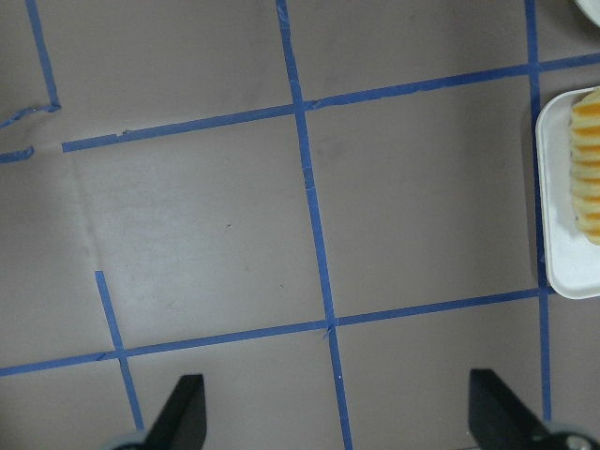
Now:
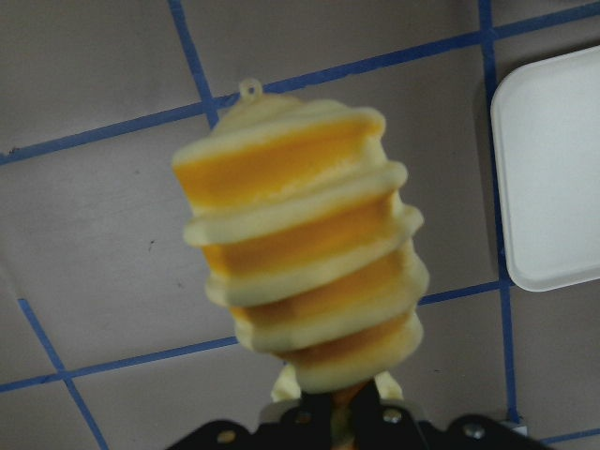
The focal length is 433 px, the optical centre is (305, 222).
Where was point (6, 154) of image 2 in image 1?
[118, 134]
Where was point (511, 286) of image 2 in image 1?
[549, 293]
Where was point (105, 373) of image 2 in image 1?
[160, 354]
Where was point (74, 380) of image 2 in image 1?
[129, 359]
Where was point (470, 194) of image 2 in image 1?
[514, 203]
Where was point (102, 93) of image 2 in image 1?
[211, 89]
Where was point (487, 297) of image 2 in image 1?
[526, 303]
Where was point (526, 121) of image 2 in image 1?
[565, 142]
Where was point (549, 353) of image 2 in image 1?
[584, 368]
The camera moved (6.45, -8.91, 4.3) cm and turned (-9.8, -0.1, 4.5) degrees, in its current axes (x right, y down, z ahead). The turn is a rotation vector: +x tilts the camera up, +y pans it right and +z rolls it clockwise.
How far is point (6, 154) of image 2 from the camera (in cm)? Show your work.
In image 1: (118, 134)
Lens distortion: small
With the camera's turn undone = (118, 134) rotated by (9.8, 0.1, -4.5) degrees = (100, 70)
Disparity in x = 100 - 6 = 94 px
Pixels from centre = 100 - 305 = -205 px
Depth = (focal length * move right - pixels from centre * move ahead) / disparity = (433 * 6.45 - (-205) * 4.3) / 94 = (2792.85 - (-881.5)) / 94 = 3674.35 / 94 = 39.1 cm
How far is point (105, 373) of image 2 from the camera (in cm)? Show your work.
In image 1: (160, 354)
Lens distortion: small
With the camera's turn undone = (160, 354) rotated by (9.8, 0.1, -4.5) degrees = (174, 287)
Disparity in y = 287 - 373 = -86 px
Pixels from centre = 287 - 222 = 65 px
Depth = (focal length * move down - pixels from centre * move ahead) / disparity = (433 * (-8.91) - 65 * 4.3) / (-86) = (-3858.03 - 279.5) / (-86) = -4137.53 / (-86) = 48.1 cm
